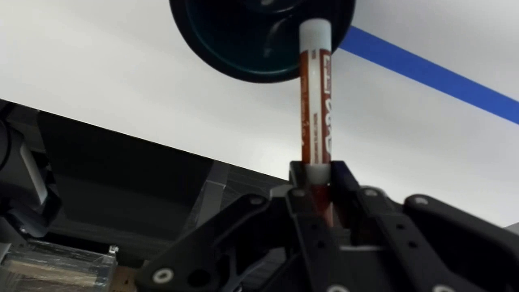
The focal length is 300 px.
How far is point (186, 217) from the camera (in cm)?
92.3
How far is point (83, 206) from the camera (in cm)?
94.9
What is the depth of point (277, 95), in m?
0.332
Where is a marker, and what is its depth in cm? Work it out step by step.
Location: (316, 27)
Endpoints: (301, 121), (330, 121)
Size in pixels = 330 − 301 = 29 px
Physical size ≈ 1.6 cm
Depth = focal length × physical size ÷ size in pixels = 300 × 1.6 ÷ 29 = 16.6 cm
